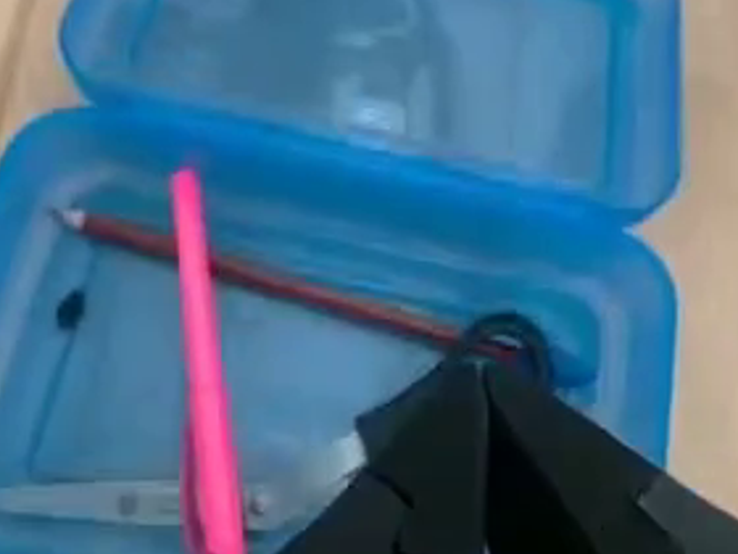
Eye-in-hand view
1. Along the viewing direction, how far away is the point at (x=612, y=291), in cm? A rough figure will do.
approx. 29 cm
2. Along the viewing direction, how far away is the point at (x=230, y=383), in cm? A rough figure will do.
approx. 28 cm
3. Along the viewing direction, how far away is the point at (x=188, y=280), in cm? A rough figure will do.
approx. 27 cm
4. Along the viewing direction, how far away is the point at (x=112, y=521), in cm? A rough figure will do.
approx. 26 cm
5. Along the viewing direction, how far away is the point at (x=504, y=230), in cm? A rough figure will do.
approx. 29 cm
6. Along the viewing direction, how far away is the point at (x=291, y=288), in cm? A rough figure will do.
approx. 29 cm
